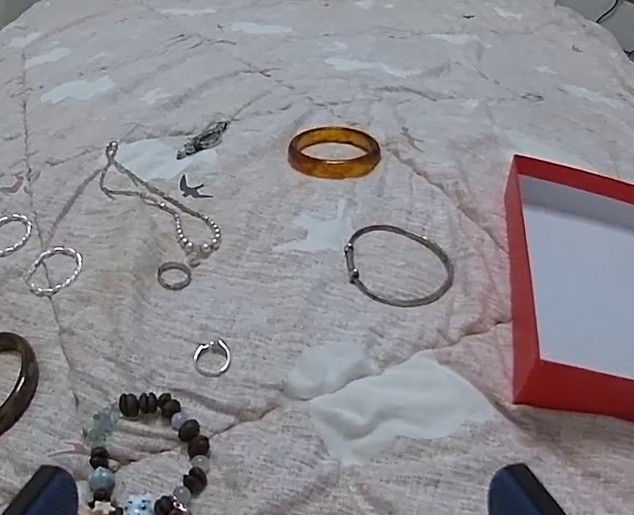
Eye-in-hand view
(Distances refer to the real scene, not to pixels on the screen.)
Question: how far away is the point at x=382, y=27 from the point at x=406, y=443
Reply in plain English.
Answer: The straight-line distance between the point at x=406, y=443 and the point at x=382, y=27 is 0.816 meters.

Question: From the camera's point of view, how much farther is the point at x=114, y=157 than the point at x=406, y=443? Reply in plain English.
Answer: The distance from the camera to the point at x=114, y=157 exceeds that to the point at x=406, y=443 by 0.194 meters.

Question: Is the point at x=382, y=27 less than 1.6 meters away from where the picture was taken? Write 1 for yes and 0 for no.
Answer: 1

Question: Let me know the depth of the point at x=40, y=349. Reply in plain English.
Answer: The distance from the camera to the point at x=40, y=349 comes out to 0.247 meters.

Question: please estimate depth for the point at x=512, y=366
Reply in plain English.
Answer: The z-distance from the camera to the point at x=512, y=366 is 0.246 meters.

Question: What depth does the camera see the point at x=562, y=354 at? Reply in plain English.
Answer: From the lens, the point at x=562, y=354 is about 0.254 meters away.

